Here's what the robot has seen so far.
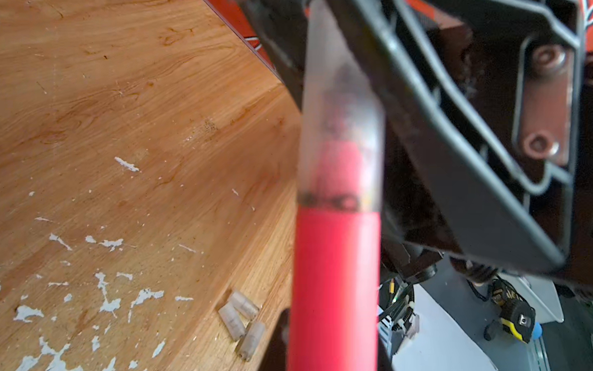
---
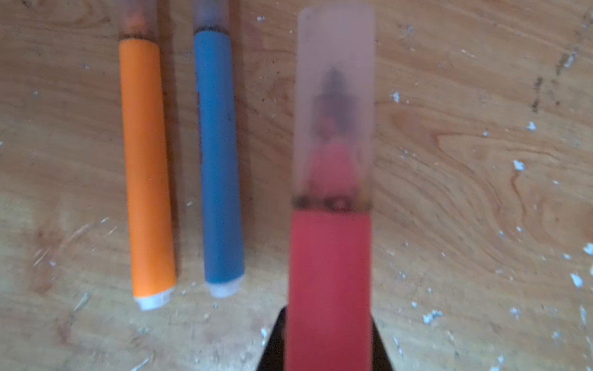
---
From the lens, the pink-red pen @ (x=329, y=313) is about 0.059 m away.
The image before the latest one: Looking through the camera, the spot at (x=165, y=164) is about 0.437 m away.
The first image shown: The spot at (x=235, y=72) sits 0.612 m from the camera.
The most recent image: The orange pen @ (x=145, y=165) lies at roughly 0.136 m from the camera.
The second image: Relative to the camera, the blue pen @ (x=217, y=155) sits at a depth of 0.136 m.
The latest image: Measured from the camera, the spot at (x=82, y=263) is 0.151 m away.
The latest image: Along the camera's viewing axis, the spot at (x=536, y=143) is 0.149 m out.
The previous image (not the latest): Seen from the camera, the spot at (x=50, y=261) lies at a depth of 0.325 m.
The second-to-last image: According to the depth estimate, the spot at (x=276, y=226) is 0.499 m from the camera.
